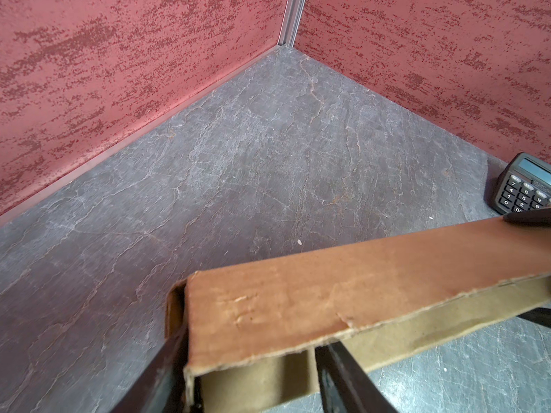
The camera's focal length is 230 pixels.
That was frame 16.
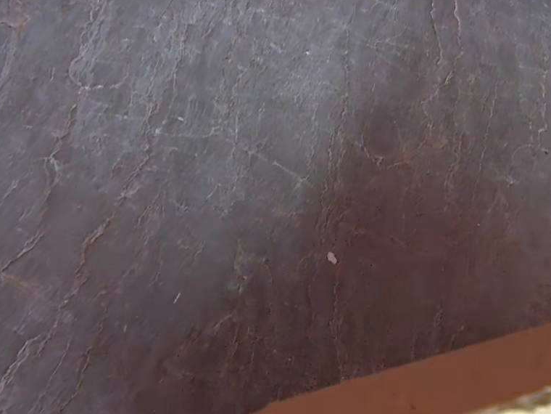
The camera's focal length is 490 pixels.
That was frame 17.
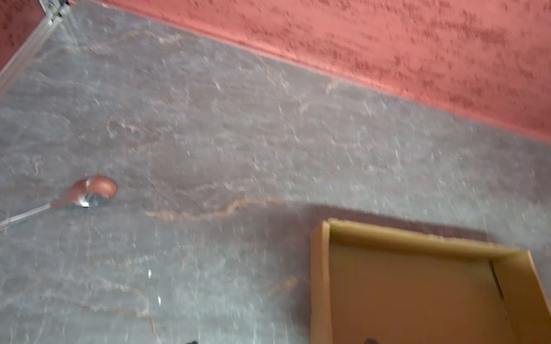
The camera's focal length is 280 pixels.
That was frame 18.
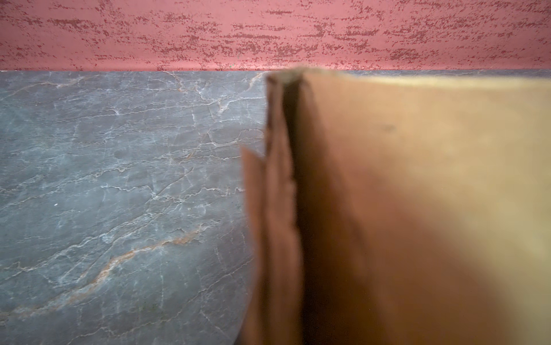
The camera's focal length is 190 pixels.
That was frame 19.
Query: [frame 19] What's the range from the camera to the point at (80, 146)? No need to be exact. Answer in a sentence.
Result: The point at (80, 146) appears at a camera distance of 226 mm.
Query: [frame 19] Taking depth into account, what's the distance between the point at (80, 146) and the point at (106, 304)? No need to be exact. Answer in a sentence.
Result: The distance from the point at (80, 146) to the point at (106, 304) is 175 mm.
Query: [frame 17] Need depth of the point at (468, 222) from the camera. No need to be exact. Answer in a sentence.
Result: The z-distance from the camera to the point at (468, 222) is 341 mm.
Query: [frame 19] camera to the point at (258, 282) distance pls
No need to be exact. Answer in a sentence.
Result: The photo places the point at (258, 282) at a depth of 156 mm.
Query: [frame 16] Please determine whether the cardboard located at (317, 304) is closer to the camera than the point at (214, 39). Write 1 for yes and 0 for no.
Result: 1
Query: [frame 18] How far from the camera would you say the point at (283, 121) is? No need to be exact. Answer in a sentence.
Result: The distance between the lens and the point at (283, 121) is 438 mm.
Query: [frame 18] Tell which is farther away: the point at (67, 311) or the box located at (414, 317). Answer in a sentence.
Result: In terms of distance to the camera, between the point at (67, 311) and the box located at (414, 317) the larger belongs to the box located at (414, 317).
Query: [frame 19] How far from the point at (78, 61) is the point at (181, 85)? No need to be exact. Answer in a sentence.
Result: The distance of the point at (181, 85) from the point at (78, 61) is about 200 mm.
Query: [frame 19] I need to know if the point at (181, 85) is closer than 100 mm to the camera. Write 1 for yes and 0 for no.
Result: 0
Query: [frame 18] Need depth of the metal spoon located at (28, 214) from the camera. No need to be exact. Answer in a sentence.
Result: The metal spoon located at (28, 214) appears at a camera distance of 301 mm.
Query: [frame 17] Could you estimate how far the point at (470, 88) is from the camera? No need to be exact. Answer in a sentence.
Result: Measured from the camera, the point at (470, 88) is 394 mm away.
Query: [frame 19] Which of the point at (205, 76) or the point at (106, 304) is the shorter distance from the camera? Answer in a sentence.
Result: Weighing the point at (205, 76) against the point at (106, 304) for camera distance, the nearer is the point at (106, 304).
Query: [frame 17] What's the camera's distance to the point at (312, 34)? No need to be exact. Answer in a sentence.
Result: The point at (312, 34) is at a depth of 380 mm.
